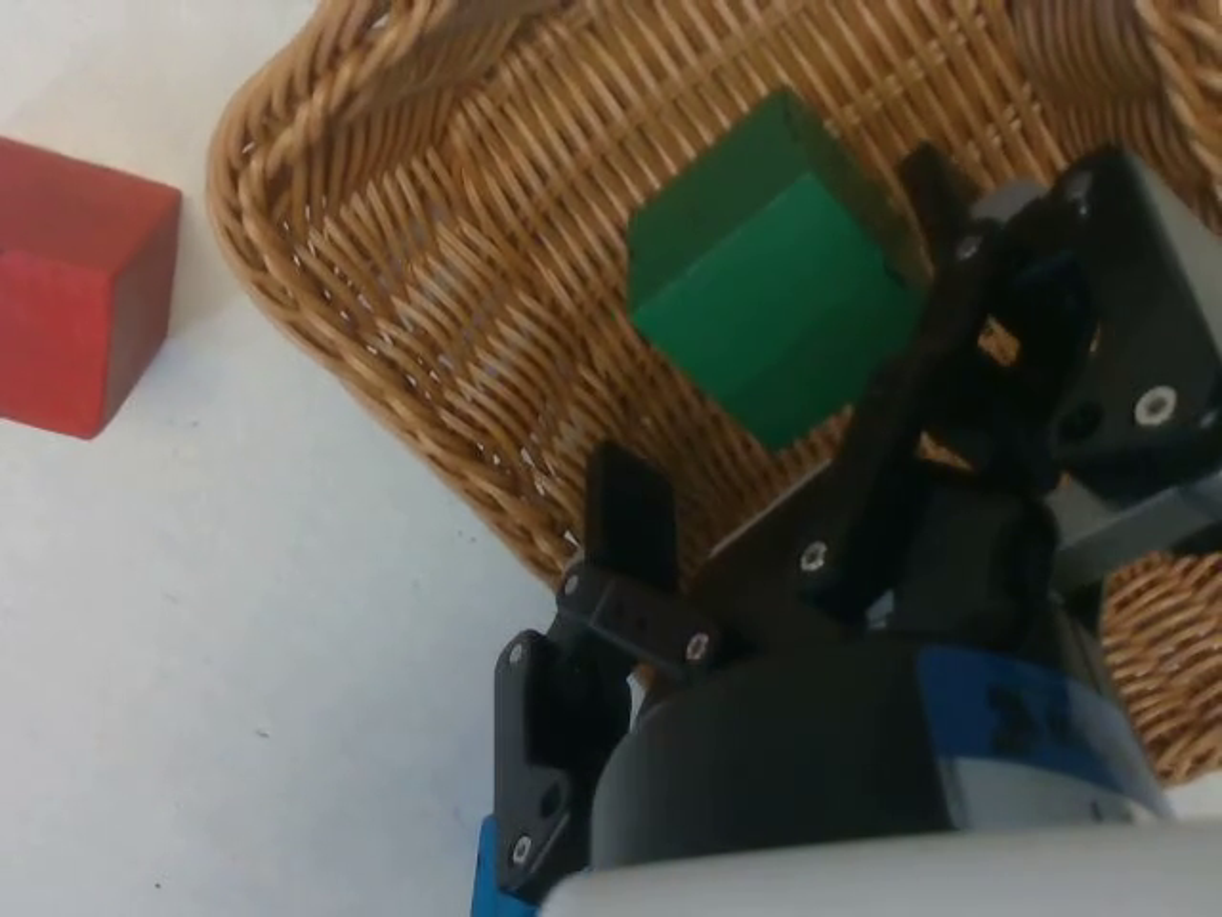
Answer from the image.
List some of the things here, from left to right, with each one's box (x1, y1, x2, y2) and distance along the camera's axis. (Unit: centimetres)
red cube: [0, 138, 181, 437]; 27.2 cm
wicker basket: [210, 0, 1222, 781]; 28.2 cm

